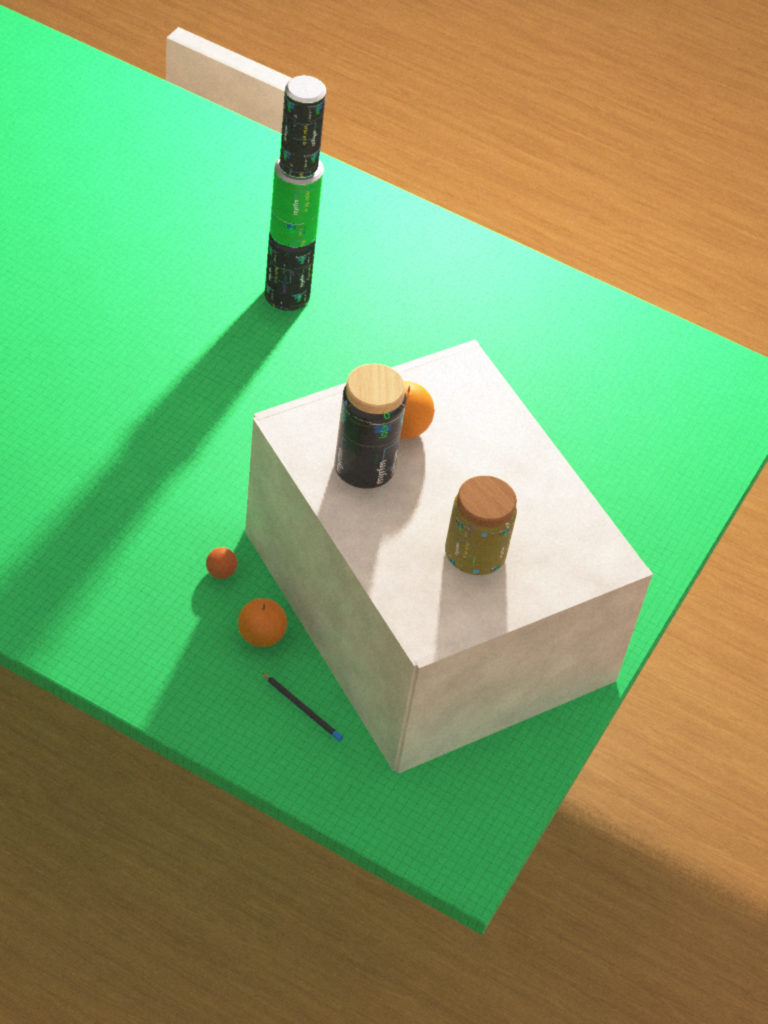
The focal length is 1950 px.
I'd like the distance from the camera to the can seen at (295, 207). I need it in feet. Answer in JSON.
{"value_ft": 8.6}
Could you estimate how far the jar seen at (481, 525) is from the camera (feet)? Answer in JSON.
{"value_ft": 7.1}
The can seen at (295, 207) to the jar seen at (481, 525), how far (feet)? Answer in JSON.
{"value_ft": 2.2}
